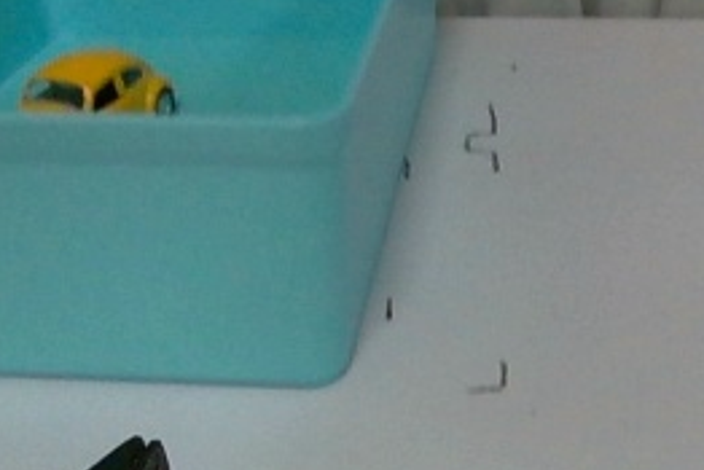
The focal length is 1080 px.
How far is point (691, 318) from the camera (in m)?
0.422
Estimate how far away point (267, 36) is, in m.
0.616
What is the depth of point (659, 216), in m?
0.486
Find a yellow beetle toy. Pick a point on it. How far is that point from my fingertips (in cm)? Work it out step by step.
Where the fingertips would meet: at (582, 448), depth ≈ 10.2 cm
Yellow beetle toy: at (98, 81), depth ≈ 52.0 cm
Ahead = object depth − fingertip depth = 52.0 − 10.2 = 41.8 cm
Right of the fingertips ≈ -19.9 cm
Down from the fingertips ≈ -9.0 cm
Total distance = √(ahead² + right² + down²) = √(41.8² + (-19.9)² + (-9.0)²) = 47.2 cm
